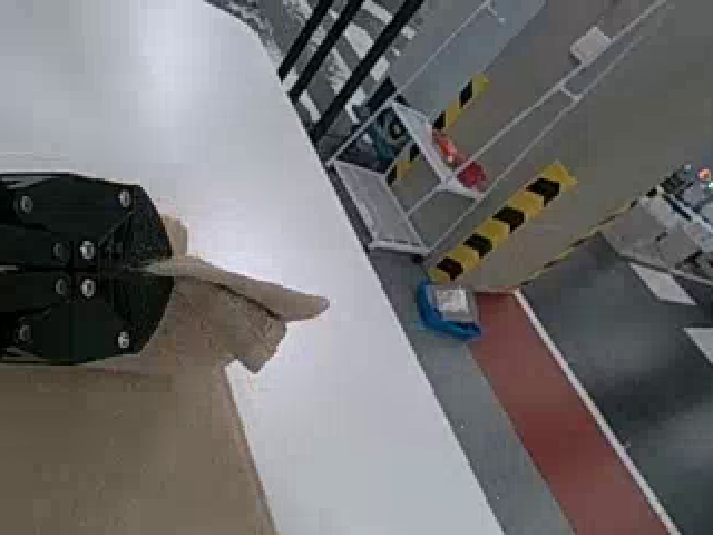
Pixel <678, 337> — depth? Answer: I'd estimate 5.232 m.
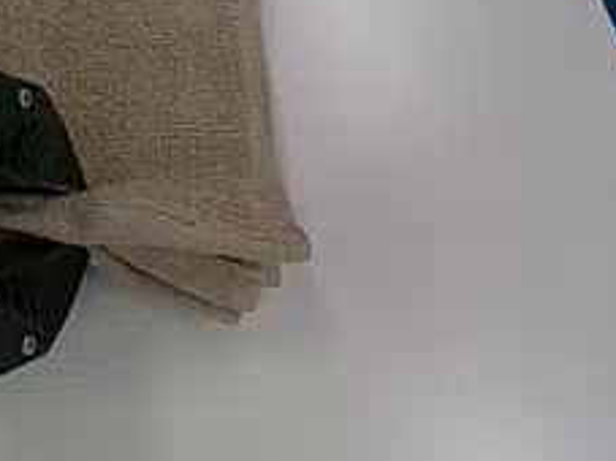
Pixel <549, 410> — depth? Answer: I'd estimate 0.254 m.
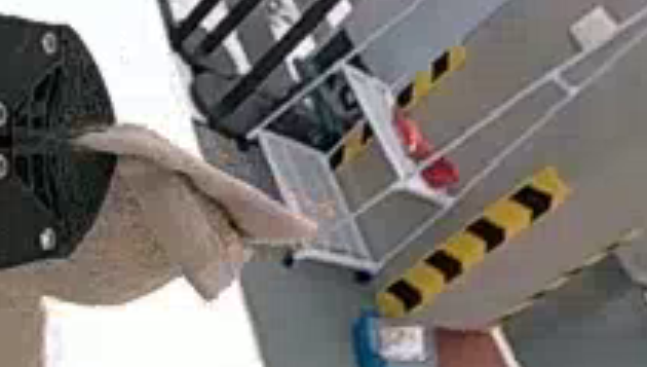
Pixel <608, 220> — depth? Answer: I'd estimate 2.466 m.
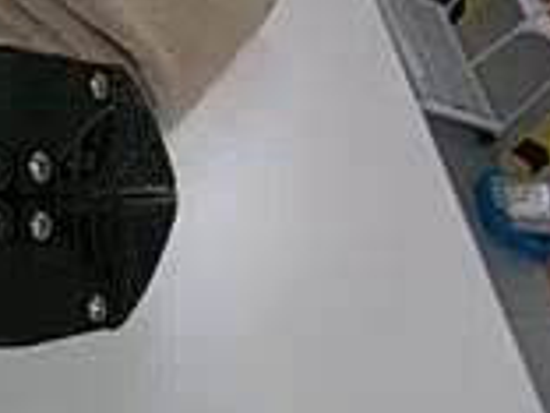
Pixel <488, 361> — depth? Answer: I'd estimate 0.489 m.
